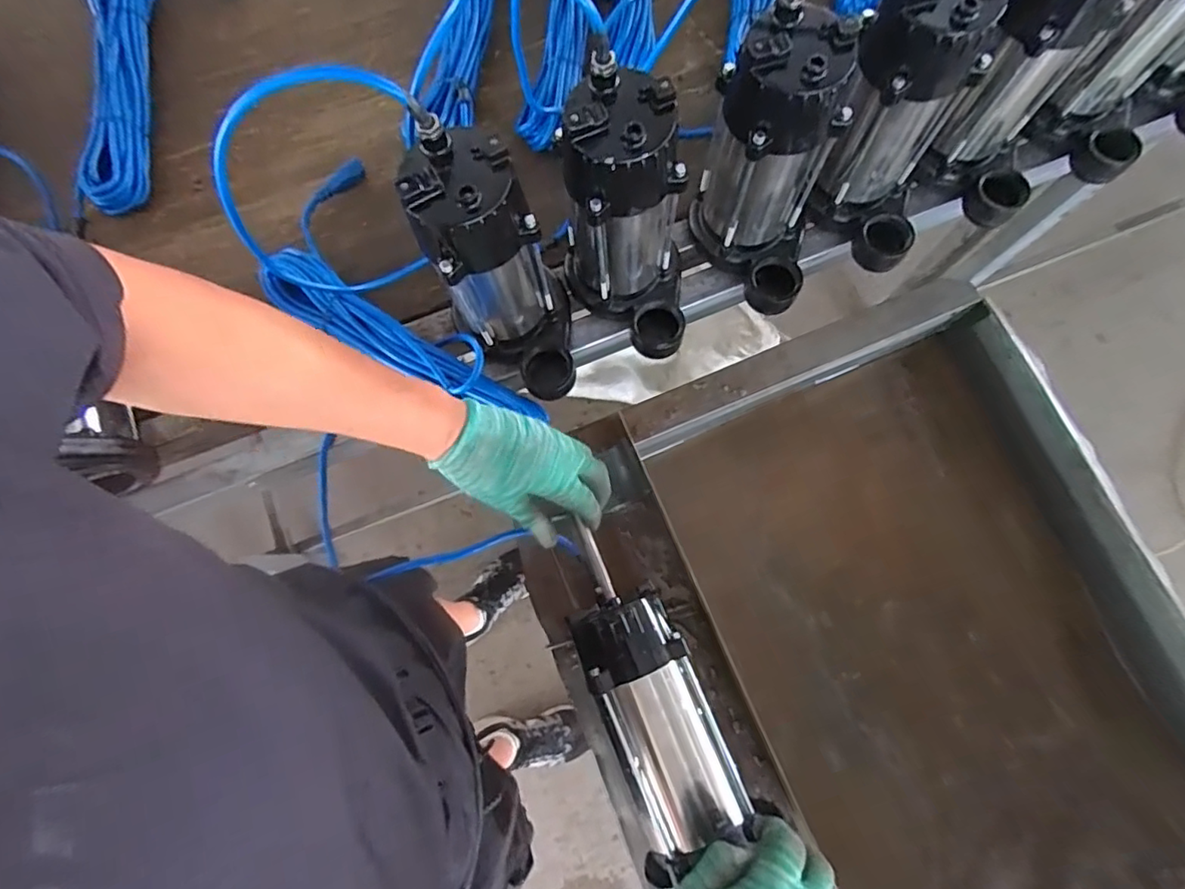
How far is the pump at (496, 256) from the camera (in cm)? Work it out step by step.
Edge pixels: (427, 112), (548, 400)
Actual size ≈ 28.6 cm
Size in pixels = √((548 - 427)² + (400 - 112)²) = 312 px
Focal length ≈ 570 px
Depth = focal length · actual size / size in pixels = 570 · 28.6 / 312 = 52.2 cm
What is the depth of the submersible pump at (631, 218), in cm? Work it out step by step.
Edge pixels: (629, 67), (641, 354)
Actual size ≈ 26.2 cm
Size in pixels = √((641 - 629)² + (354 - 67)²) = 287 px
Depth = focal length · actual size / size in pixels = 570 · 26.2 / 287 = 52.0 cm
